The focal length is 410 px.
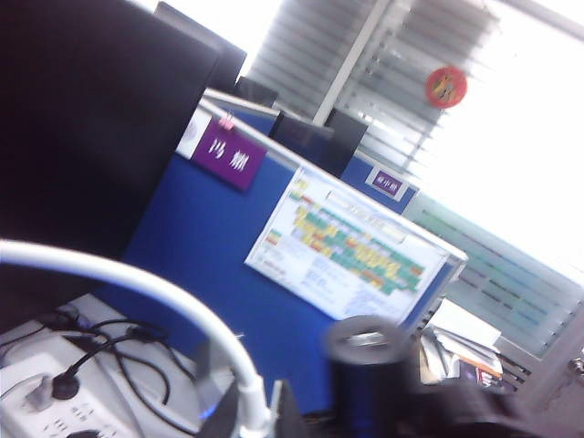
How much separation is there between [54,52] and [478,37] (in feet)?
6.003

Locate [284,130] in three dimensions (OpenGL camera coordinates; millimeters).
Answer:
(-39, 225, -1041)

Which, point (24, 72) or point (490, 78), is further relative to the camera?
point (490, 78)

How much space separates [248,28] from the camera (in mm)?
1978

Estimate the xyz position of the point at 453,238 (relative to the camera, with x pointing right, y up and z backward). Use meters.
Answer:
(0.686, -0.083, -1.859)

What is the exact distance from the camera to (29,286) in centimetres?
43.1

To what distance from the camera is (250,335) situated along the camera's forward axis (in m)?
0.782

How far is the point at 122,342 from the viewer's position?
77.1 cm

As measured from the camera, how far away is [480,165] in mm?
1795

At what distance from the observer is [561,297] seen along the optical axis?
1786 mm

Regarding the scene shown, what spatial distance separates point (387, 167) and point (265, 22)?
0.893m

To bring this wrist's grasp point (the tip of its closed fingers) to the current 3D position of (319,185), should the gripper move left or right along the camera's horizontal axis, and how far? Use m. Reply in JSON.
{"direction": "right", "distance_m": 0.044}

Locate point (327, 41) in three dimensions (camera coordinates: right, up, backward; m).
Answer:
(0.124, 0.814, -1.893)

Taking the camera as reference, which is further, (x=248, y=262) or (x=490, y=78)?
(x=490, y=78)

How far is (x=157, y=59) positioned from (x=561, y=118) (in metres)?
1.793

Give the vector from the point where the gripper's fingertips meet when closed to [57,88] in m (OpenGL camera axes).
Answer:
(-0.170, 0.136, -0.214)

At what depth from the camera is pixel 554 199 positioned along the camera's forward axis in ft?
5.712

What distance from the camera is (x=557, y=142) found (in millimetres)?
1711

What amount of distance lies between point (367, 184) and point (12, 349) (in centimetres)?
149.7

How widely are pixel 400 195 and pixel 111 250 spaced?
1479 mm

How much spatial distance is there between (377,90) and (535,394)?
152.0 centimetres

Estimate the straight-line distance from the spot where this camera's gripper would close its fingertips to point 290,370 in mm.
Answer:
723

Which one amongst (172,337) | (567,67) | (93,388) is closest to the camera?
(93,388)

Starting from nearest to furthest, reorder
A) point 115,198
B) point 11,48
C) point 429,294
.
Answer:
point 11,48, point 115,198, point 429,294

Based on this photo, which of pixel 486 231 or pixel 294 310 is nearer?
pixel 294 310

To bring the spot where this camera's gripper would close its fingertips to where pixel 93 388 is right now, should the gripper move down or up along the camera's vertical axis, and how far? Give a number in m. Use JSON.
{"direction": "down", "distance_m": 0.205}

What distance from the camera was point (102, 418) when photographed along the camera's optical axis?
53.2cm
